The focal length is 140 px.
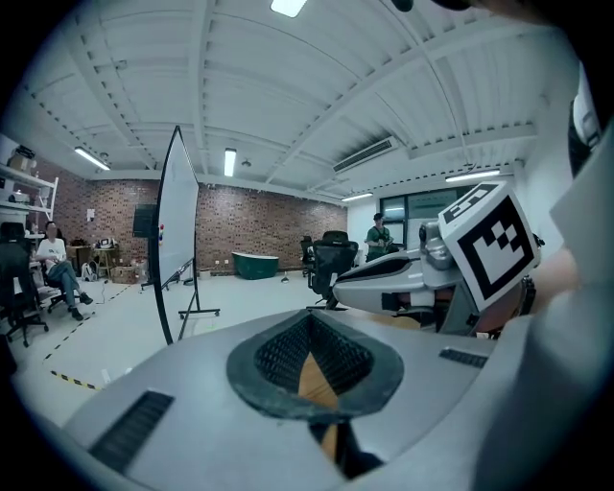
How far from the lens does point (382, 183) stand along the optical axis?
420.1 centimetres

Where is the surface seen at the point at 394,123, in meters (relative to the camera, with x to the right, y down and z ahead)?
(1.348, -1.842, 1.657)

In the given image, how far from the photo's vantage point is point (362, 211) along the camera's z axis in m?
5.317

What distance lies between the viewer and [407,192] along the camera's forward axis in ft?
13.007

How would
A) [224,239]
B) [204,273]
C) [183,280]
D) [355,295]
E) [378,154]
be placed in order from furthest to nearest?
[224,239] → [204,273] → [183,280] → [378,154] → [355,295]

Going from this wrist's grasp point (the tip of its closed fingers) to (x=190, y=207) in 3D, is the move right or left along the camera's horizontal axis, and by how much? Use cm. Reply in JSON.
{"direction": "left", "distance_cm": 119.6}

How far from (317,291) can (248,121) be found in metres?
2.708

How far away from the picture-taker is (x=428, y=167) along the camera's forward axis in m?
2.741

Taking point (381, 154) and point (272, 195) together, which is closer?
point (381, 154)

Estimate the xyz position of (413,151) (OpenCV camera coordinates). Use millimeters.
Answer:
(2084, -1786, 2213)

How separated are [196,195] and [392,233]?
5.311m

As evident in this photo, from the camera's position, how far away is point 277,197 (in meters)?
4.369

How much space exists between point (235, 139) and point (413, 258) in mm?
3242

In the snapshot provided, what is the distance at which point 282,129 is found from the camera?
209.0 cm

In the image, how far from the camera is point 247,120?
1784 millimetres

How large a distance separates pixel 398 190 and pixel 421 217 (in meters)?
1.142

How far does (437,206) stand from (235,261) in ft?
19.287

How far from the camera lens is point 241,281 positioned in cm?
328.4

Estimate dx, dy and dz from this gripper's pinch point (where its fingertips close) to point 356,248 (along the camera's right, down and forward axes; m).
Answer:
(0.546, 0.022, 1.481)

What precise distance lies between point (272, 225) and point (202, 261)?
2.203m

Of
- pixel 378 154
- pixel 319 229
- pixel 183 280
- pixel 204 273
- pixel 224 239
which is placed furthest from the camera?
pixel 319 229

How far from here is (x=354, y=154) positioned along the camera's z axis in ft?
8.145

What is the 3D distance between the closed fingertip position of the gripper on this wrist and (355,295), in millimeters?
50

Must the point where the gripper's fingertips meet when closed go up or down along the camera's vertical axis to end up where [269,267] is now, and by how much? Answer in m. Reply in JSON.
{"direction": "down", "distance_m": 0.604}

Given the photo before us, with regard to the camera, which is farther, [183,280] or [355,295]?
[183,280]

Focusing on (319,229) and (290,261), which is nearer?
(290,261)

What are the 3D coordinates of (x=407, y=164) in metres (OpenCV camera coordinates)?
(2.384, -1.862, 2.818)
